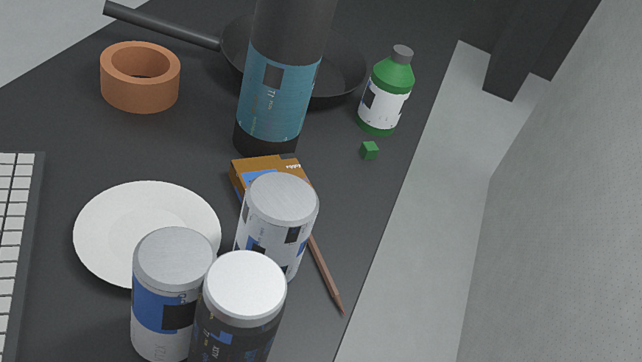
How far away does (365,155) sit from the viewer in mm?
779

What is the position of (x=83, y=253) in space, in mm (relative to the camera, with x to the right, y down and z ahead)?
(-236, 72, 546)

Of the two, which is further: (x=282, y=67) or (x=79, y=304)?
(x=282, y=67)

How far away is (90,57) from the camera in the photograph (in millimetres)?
800

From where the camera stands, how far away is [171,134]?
0.724 metres

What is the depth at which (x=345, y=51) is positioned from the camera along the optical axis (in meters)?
0.937

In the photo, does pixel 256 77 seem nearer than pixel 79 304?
No

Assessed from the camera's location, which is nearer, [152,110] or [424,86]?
[152,110]

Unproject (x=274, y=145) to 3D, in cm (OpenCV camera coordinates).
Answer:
(-6.0, -4.6, 70.6)

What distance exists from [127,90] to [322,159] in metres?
0.273

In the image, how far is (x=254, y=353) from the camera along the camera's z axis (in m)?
0.417

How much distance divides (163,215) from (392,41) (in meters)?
0.637

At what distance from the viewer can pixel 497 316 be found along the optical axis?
1304mm

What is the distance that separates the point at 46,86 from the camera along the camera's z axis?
731 millimetres

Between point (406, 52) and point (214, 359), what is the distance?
51.0 centimetres

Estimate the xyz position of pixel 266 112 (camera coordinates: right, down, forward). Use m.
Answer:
(-0.067, -0.084, 0.670)

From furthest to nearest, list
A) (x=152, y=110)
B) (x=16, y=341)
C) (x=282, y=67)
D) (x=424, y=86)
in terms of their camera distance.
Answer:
(x=424, y=86)
(x=152, y=110)
(x=282, y=67)
(x=16, y=341)

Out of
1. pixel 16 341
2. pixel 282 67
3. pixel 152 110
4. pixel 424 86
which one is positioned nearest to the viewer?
pixel 16 341

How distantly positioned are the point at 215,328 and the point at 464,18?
1052 millimetres

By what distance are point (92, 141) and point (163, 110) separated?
0.362 ft

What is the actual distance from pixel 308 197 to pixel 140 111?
1.046 ft

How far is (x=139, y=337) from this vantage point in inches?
18.82

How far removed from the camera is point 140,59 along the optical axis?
2.559 ft
